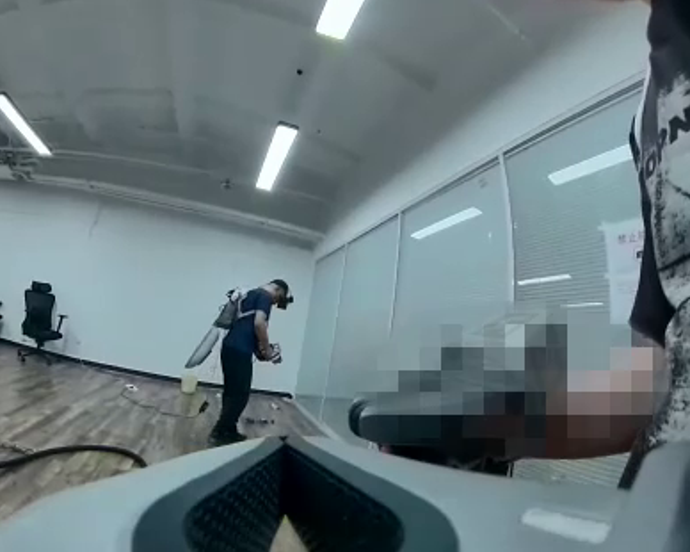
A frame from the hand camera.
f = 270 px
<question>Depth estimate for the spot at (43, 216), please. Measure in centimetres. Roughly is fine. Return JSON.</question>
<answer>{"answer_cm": 268}</answer>
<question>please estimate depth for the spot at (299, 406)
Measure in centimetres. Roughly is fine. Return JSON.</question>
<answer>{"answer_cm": 374}</answer>
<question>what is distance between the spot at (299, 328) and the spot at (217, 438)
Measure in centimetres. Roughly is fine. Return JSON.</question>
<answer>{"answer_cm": 263}</answer>
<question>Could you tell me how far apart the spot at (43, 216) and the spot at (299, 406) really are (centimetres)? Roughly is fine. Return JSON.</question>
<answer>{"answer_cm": 530}</answer>
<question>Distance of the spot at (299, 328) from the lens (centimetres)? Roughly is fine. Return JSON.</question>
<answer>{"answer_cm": 444}</answer>
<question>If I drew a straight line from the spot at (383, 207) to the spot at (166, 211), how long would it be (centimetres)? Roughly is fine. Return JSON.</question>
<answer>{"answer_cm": 336}</answer>
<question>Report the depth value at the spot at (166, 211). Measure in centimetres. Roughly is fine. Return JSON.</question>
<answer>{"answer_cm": 374}</answer>
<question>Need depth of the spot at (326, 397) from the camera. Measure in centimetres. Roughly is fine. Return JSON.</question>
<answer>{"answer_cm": 312}</answer>
